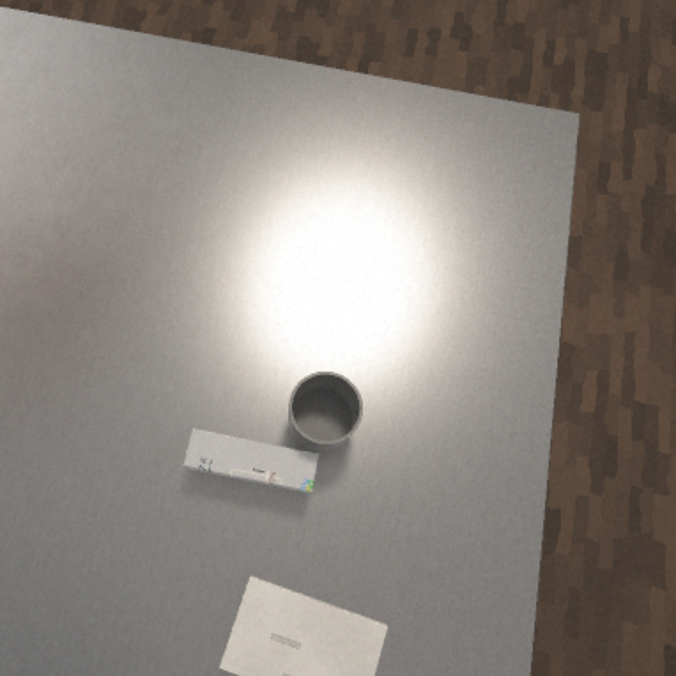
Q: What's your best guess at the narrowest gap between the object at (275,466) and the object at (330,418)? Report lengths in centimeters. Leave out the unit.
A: 0.4
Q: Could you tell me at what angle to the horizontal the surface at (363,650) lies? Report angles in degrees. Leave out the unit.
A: 0
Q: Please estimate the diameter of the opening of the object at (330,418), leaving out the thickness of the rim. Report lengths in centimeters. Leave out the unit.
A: 4.5
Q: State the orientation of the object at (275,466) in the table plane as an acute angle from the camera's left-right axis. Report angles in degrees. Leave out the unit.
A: 10
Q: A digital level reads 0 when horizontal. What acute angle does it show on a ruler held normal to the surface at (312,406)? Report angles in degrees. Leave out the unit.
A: 90
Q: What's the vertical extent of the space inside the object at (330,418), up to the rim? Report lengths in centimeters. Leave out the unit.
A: 3.9
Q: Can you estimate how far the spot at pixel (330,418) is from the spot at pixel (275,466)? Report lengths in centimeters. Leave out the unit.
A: 5.8
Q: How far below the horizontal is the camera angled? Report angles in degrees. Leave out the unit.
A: 70
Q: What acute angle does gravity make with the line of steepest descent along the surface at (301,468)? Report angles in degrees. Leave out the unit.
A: 90
